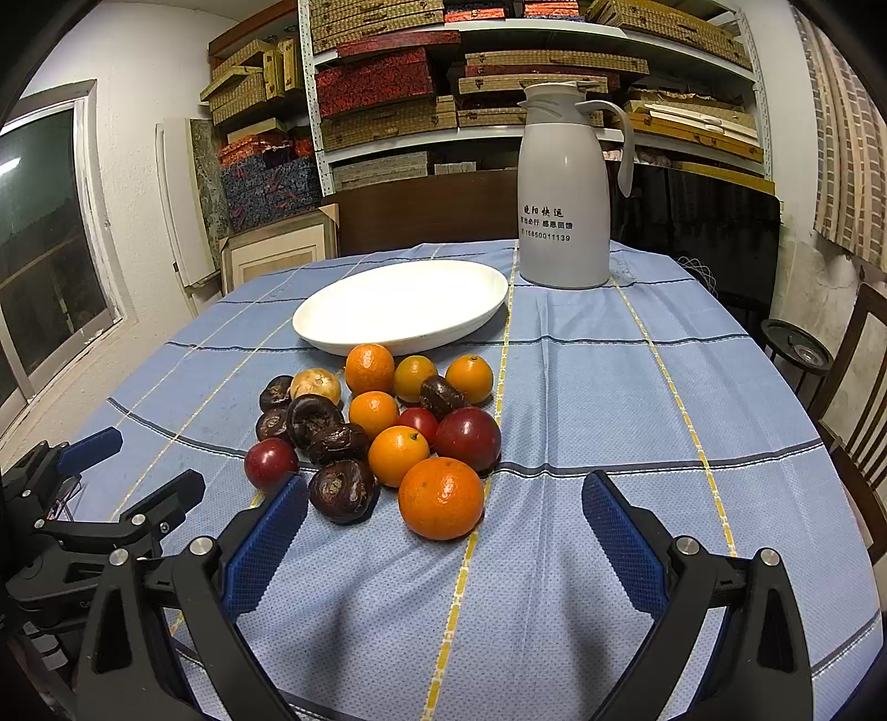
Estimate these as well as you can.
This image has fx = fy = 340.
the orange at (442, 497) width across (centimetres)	4.4
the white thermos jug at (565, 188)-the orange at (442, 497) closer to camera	orange
